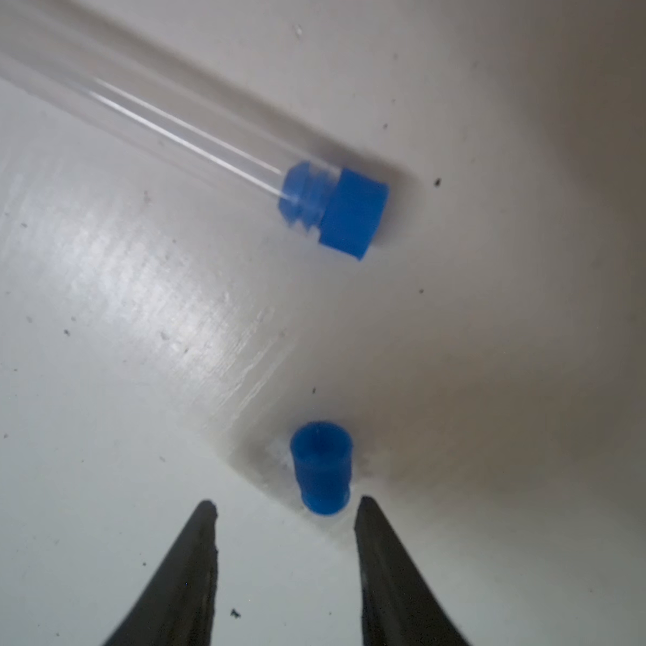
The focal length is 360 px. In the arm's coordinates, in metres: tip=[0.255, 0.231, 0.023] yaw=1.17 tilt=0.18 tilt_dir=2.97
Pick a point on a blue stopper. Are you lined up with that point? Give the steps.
Blue stopper: at (321, 442)
Where the gripper would land: (282, 475)
Gap right in the picture ≈ 0.011 m
Gap up in the picture ≈ 0.015 m
Picture right, in the arm's axes = (cos(yaw), sin(yaw)) = (cos(1.17), sin(1.17)) = (0.390, 0.921)
Picture up, in the arm's axes = (-sin(yaw), cos(yaw)) = (-0.921, 0.390)
Move = gap right · picture right + gap up · picture up = 0.011 · (0.390, 0.921) + 0.015 · (-0.921, 0.390) = (-0.010, 0.016) m
Goal = tip + move = (0.255, 0.231) + (-0.010, 0.016) = (0.245, 0.247) m
Distance to move = √((-0.010)² + 0.016²) = 0.019 m
Lined up (within 0.02 m)? 0.019 < 0.02, so yes
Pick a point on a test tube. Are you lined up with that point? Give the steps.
Test tube: at (70, 57)
Where the gripper would land: (282, 475)
Gap right in the picture ≈ -0.047 m
Gap up in the picture ≈ 0.104 m
Picture right, in the arm's axes = (cos(yaw), sin(yaw)) = (cos(1.17), sin(1.17)) = (0.390, 0.921)
Picture up, in the arm's axes = (-sin(yaw), cos(yaw)) = (-0.921, 0.390)
Move = gap right · picture right + gap up · picture up = -0.047 · (0.390, 0.921) + 0.104 · (-0.921, 0.390) = (-0.114, -0.003) m
Goal = tip + move = (0.255, 0.231) + (-0.114, -0.003) = (0.141, 0.228) m
Distance to move = √((-0.114)² + (-0.003)²) = 0.114 m
Lined up (within 0.02 m)? 0.114 ≥ 0.02, so no
